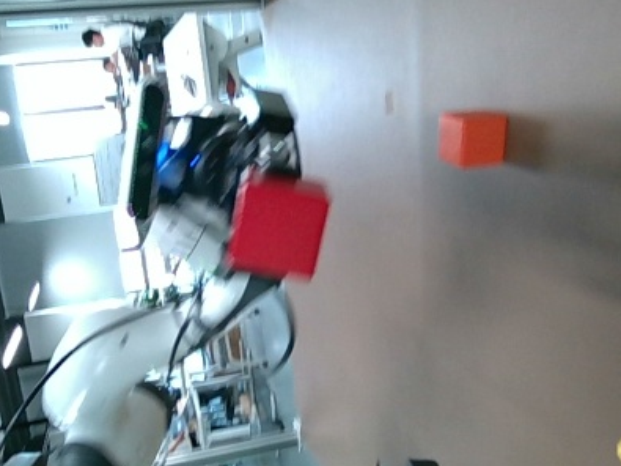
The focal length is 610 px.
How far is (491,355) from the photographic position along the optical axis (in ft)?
2.288

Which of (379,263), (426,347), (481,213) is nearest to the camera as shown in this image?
(481,213)

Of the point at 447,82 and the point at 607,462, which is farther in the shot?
the point at 447,82

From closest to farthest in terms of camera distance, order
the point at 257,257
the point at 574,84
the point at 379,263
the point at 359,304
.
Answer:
the point at 257,257 < the point at 574,84 < the point at 379,263 < the point at 359,304

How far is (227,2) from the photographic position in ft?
4.466

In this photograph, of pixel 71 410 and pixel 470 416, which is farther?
pixel 470 416

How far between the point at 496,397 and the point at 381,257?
31.6 cm

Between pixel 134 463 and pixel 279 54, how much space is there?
0.969m

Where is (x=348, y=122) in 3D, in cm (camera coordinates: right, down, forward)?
(6.1, -18.2, 101.3)

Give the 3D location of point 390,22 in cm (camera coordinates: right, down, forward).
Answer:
(10.5, -27.9, 82.3)

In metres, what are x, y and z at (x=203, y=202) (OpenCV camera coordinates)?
(-0.082, -0.023, 0.461)

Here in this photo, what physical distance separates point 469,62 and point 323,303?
2.357 feet

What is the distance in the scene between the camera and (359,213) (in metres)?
1.021

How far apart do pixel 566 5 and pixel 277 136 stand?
27.1cm

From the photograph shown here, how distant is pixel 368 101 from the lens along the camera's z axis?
92.5cm

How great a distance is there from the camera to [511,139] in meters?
0.611

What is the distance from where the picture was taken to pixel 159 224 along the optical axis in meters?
0.462

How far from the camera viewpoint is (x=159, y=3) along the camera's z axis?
1.311 m

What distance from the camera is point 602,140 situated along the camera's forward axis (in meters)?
0.501

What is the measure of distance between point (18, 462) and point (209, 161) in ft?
1.107

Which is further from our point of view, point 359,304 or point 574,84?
point 359,304

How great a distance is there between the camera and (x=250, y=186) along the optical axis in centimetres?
39.9

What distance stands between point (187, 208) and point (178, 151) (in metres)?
0.043
